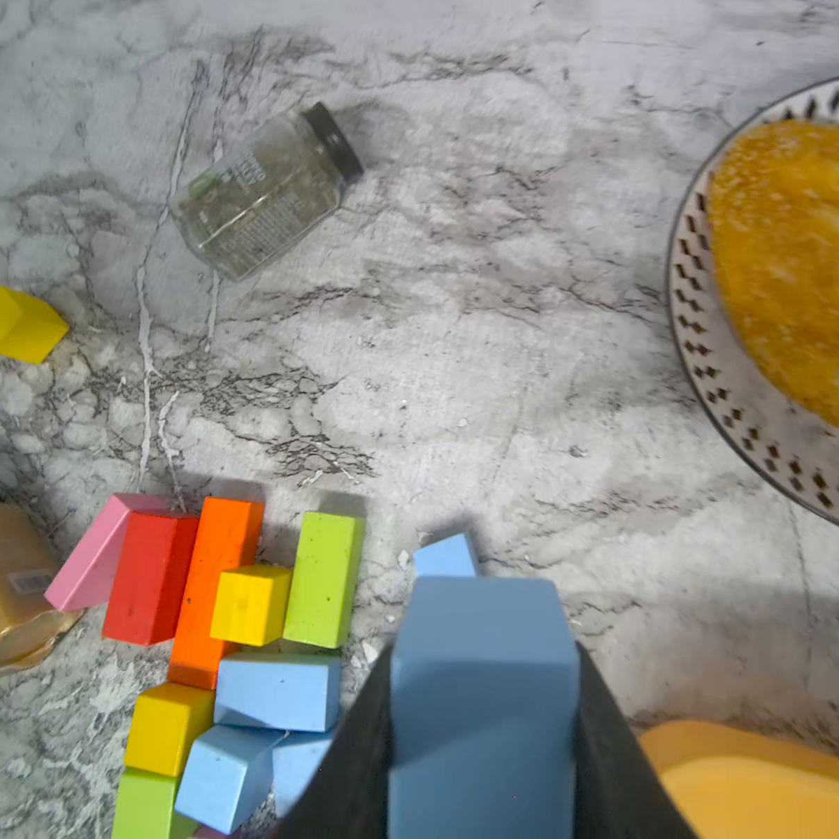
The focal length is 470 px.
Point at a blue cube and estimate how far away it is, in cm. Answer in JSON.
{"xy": [275, 689], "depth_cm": 23.6}
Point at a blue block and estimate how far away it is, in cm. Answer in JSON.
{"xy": [484, 668], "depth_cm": 7.5}
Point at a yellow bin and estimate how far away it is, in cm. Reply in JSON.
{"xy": [727, 761], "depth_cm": 15.7}
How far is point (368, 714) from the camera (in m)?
0.07
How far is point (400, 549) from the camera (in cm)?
25.5
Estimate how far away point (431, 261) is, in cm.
28.8
